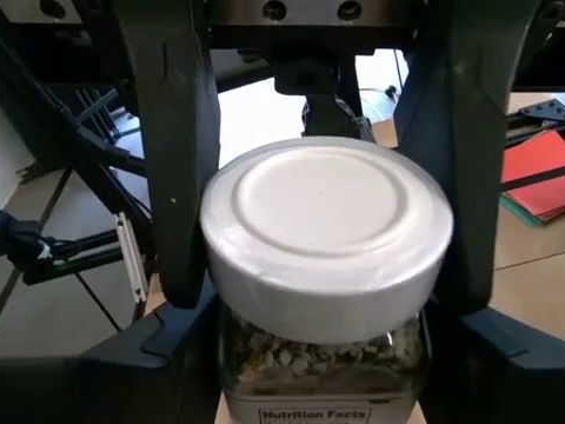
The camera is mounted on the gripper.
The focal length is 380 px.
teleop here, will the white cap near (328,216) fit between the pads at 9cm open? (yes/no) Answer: Yes.
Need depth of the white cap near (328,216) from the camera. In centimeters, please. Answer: 6.6
